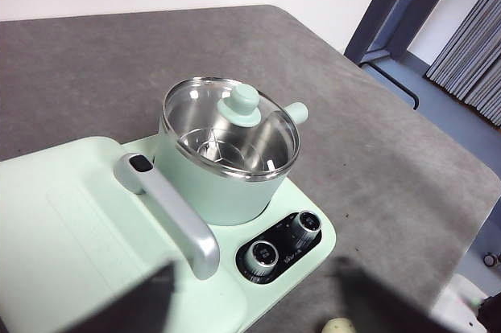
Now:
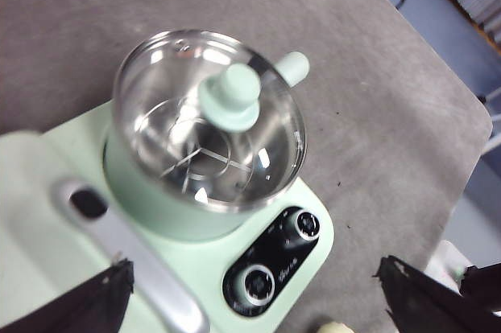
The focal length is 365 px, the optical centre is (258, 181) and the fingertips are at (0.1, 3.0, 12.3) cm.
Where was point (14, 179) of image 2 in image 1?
[91, 159]
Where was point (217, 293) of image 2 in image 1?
[231, 261]
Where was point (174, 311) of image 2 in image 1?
[194, 234]
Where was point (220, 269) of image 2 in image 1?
[235, 245]
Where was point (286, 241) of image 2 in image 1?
[292, 237]
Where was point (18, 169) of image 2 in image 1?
[95, 153]
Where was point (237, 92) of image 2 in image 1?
[244, 98]
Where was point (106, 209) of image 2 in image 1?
[152, 168]
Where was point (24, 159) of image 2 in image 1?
[99, 149]
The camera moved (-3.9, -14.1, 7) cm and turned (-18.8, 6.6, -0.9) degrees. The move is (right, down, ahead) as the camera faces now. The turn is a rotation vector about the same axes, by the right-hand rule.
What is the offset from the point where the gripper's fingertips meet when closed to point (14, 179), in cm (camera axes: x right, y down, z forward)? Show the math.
Same point in image 1: (91, 159)
Lens distortion: small
With the camera's turn undone = (91, 159) rotated by (18.8, -6.6, 0.9) degrees = (21, 22)
Parallax in y = 22 − 179 = -157 px
Pixels from centre = 22 − 181 = -159 px
Depth = (focal length × move down − pixels from centre × move ahead) ÷ parallax = (365 × (-14.1) − (-159) × 7) ÷ (-157) = (-5146.5 − (-1113)) ÷ (-157) = -4033.5 ÷ (-157) = 25.7 cm
Right of the camera = (x − centre x) × depth ÷ focal length = (14 − 258) × 25.7 ÷ 365 = -17.2 cm
Down from the camera = (y − centre y) × depth ÷ focal length = (179 − 181) × 25.7 ÷ 365 = -0.1 cm
Offset = (right, down, depth) − fingertips = (-17.2, -0.1, 25.7) − (0.1, 3.0, 12.3) = (-17.3, -3.1, 13.4) cm
Between the fingers? no
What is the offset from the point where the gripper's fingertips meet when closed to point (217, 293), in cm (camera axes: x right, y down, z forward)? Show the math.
Same point in image 1: (231, 261)
Lens distortion: small
With the camera's turn undone = (231, 261) rotated by (18.8, -6.6, 0.9) degrees = (188, 139)
Parallax in y = 139 − 293 = -154 px
Pixels from centre = 139 − 181 = -42 px
Depth = (focal length × move down − pixels from centre × move ahead) ÷ parallax = (365 × (-14.1) − (-42) × 7) ÷ (-154) = (-5146.5 − (-294)) ÷ (-154) = -4852.5 ÷ (-154) = 31.5 cm
Right of the camera = (x − centre x) × depth ÷ focal length = (217 − 258) × 31.5 ÷ 365 = -3.5 cm
Down from the camera = (y − centre y) × depth ÷ focal length = (293 − 181) × 31.5 ÷ 365 = 9.7 cm
Offset = (right, down, depth) − fingertips = (-3.5, 9.7, 31.5) − (0.1, 3.0, 12.3) = (-3.6, 6.7, 19.2) cm
Between the fingers? no
